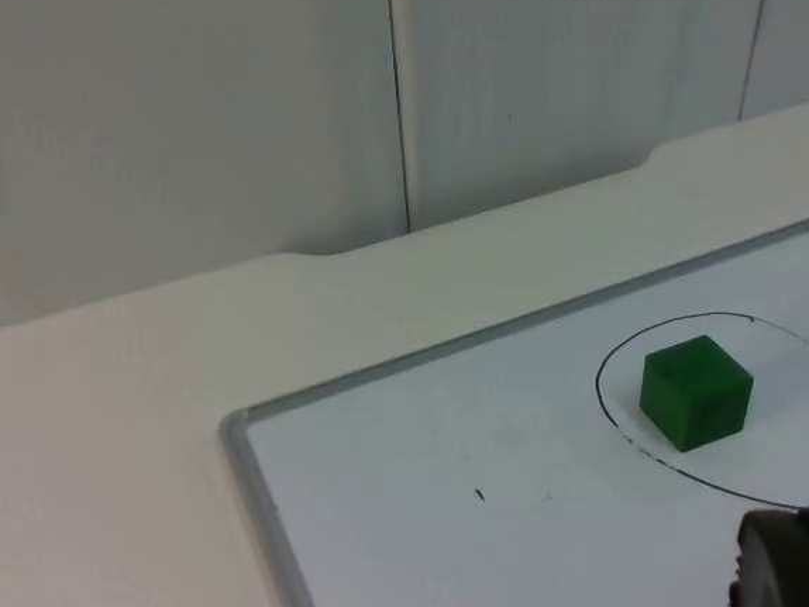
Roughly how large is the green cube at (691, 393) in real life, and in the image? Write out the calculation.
Actual size: about 7.2 cm
Opposite edges: (645, 411), (748, 372)
Apparent size = sqrt((748 - 645)^2 + (411 - 372)^2) = 110 px
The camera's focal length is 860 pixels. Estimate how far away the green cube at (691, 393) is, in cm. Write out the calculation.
Depth = focal length * actual size / apparent size = 860 * 7.2 / 110 = 56.3 cm
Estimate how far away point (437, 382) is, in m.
0.635
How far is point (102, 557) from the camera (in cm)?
52.5
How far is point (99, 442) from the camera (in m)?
0.602
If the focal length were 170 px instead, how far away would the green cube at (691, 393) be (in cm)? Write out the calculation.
Depth = focal length * actual size / apparent size = 170 * 7.2 / 110 = 11.1 cm
